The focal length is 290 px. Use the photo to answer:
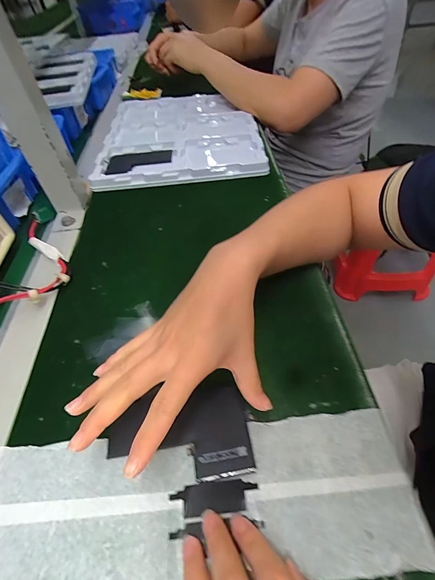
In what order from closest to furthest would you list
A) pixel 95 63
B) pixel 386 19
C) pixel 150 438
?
1. pixel 150 438
2. pixel 386 19
3. pixel 95 63

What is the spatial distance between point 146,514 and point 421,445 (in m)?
0.340

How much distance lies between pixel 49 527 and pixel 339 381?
23.9 cm

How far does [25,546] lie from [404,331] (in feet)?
4.418

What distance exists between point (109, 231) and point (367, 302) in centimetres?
108.2

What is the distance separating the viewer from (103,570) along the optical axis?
0.185 m

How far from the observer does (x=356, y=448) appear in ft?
0.709

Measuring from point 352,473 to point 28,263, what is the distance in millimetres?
407

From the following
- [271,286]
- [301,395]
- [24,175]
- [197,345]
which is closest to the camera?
[197,345]

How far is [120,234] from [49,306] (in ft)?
0.416

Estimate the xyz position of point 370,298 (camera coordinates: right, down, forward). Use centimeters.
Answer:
(60.2, 3.3, 115.8)

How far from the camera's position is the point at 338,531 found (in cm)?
18.8

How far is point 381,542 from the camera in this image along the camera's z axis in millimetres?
182

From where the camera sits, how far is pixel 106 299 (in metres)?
0.324

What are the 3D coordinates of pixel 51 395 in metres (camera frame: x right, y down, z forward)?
(-0.147, 0.094, 0.260)

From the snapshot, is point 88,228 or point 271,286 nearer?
point 271,286

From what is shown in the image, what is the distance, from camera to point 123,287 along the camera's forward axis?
33.1 cm

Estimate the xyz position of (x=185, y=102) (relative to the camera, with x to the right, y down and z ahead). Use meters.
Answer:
(-0.066, -0.389, 0.612)

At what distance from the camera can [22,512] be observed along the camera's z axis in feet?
0.680

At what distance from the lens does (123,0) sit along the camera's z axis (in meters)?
1.212

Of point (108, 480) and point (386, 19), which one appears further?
point (386, 19)

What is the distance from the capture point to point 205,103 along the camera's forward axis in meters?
0.611

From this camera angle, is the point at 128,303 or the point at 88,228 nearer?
the point at 128,303
